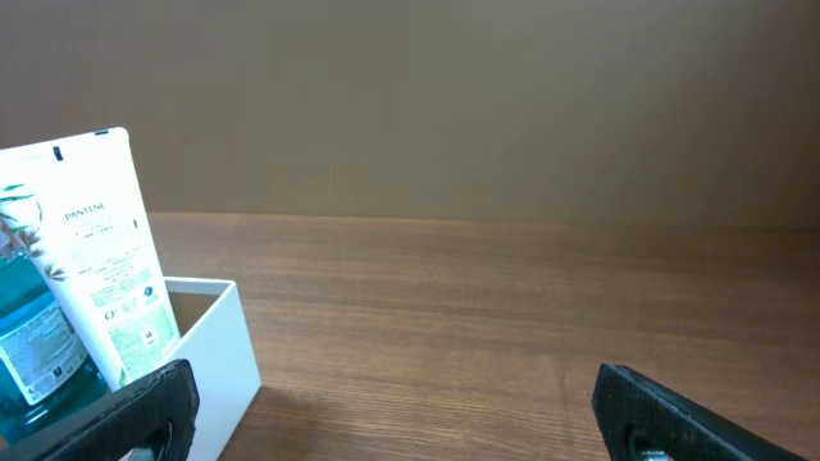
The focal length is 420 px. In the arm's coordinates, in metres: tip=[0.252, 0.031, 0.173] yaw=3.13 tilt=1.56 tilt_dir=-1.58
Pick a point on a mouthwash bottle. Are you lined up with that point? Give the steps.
Mouthwash bottle: at (53, 382)
Going straight down, the gripper lands: below the picture
Offset right in the picture ≈ -0.251 m
Offset up in the picture ≈ 0.141 m
Picture right, in the arm's axes = (cos(yaw), sin(yaw)) = (cos(3.13), sin(3.13)) = (-1.000, 0.012)
Picture up, in the arm's axes = (-sin(yaw), cos(yaw)) = (-0.012, -1.000)
Move = offset right · picture right + offset up · picture up = -0.251 · (-1.000, 0.012) + 0.141 · (-0.012, -1.000) = (0.249, -0.144) m
Target = tip + move = (0.252, 0.031) + (0.249, -0.144) = (0.501, -0.113) m
Distance to move = √(0.249² + (-0.144)²) = 0.288 m
Lined up (within 0.02 m)? 0.288 ≥ 0.02, so no
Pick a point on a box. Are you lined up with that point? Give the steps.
Box: at (214, 345)
Going straight down, the gripper lands: below the picture
Offset right in the picture ≈ -0.130 m
Offset up in the picture ≈ 0.142 m
Picture right, in the arm's axes = (cos(yaw), sin(yaw)) = (cos(3.13), sin(3.13)) = (-1.000, 0.012)
Picture up, in the arm's axes = (-sin(yaw), cos(yaw)) = (-0.012, -1.000)
Move = offset right · picture right + offset up · picture up = -0.130 · (-1.000, 0.012) + 0.142 · (-0.012, -1.000) = (0.128, -0.144) m
Target = tip + move = (0.252, 0.031) + (0.128, -0.144) = (0.380, -0.113) m
Distance to move = √(0.128² + (-0.144)²) = 0.193 m
Lined up (within 0.02 m)? 0.193 ≥ 0.02, so no
